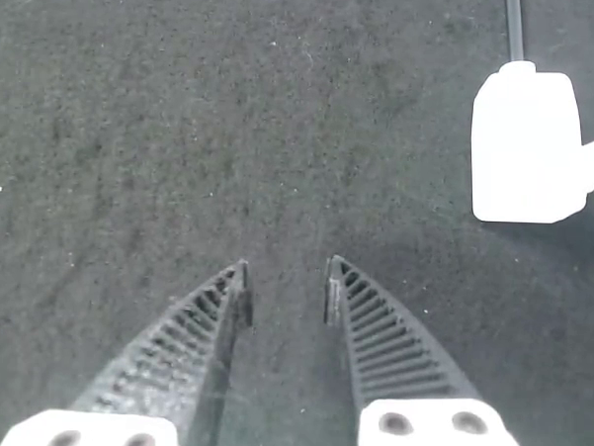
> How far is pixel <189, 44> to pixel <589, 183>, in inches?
Somewhere around 6.1 in.
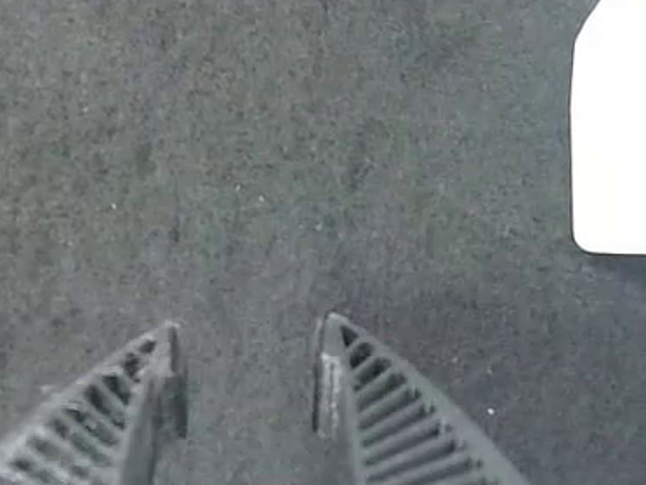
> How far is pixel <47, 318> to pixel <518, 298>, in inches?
Somewhere around 3.8 in.
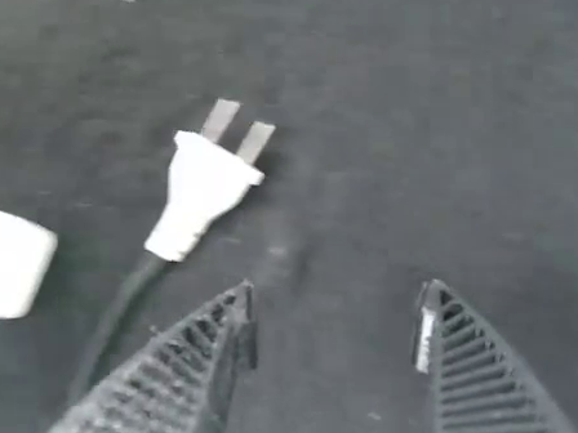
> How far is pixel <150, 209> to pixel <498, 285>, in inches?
Somewhere around 4.3 in.
